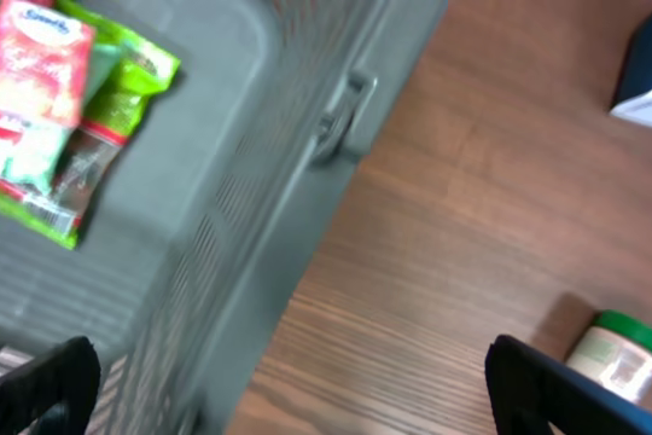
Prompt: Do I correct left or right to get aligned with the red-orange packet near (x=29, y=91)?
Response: left

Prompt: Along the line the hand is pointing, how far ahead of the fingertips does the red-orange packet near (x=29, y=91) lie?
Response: approx. 8.2 in

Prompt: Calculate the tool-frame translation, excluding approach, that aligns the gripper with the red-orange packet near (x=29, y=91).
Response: left: 7.2 in, up: 1.3 in

